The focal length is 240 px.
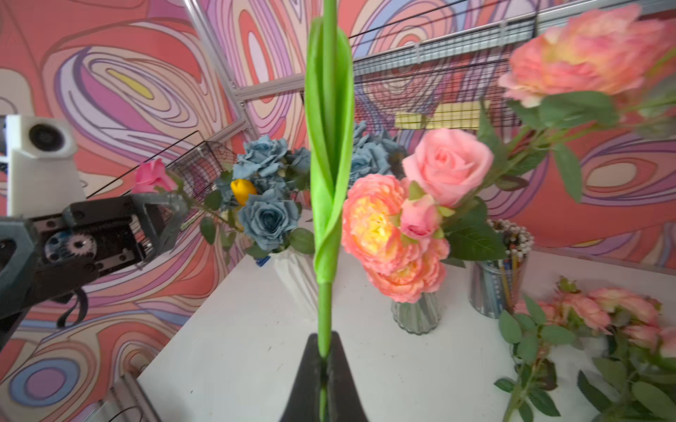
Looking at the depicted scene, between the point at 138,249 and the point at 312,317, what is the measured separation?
45.7cm

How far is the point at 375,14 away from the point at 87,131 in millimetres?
700

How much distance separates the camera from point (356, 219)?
19.7cm

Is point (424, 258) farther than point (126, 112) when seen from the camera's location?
No

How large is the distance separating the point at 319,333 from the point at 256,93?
0.815 meters

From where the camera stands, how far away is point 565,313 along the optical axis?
42.0 cm

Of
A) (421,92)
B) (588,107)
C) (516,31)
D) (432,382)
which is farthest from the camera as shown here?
(421,92)

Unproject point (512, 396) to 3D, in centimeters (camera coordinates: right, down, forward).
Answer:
(30.8, 28.7, 39.0)

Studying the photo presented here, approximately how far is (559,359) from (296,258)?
20.01 inches

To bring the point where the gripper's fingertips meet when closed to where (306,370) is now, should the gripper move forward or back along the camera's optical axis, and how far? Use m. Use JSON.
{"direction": "back", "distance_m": 0.022}

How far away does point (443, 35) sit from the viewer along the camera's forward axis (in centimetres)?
43.8

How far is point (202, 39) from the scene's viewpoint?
722 mm

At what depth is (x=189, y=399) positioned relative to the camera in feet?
1.844

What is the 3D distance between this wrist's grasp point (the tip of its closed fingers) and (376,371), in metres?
0.482

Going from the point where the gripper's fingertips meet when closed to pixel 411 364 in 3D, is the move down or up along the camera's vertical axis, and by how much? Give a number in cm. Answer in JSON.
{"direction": "down", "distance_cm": 24.0}

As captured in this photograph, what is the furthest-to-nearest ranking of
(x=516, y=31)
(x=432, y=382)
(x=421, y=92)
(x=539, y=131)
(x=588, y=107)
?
(x=421, y=92), (x=432, y=382), (x=516, y=31), (x=539, y=131), (x=588, y=107)

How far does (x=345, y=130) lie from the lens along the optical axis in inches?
3.40

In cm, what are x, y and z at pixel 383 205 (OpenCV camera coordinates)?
(4.4, -0.3, 18.4)

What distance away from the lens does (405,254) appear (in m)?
0.187

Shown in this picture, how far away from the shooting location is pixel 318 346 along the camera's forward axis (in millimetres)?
83

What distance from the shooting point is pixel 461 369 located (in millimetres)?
448

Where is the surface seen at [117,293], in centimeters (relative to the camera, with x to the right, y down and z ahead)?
(-56.1, 20.8, 63.3)

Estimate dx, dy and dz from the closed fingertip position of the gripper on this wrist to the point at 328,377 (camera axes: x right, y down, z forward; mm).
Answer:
(0, -3, -23)

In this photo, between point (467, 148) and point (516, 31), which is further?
point (516, 31)

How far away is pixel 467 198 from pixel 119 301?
0.845m

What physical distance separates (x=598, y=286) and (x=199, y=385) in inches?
35.82

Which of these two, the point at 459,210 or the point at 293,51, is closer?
the point at 459,210
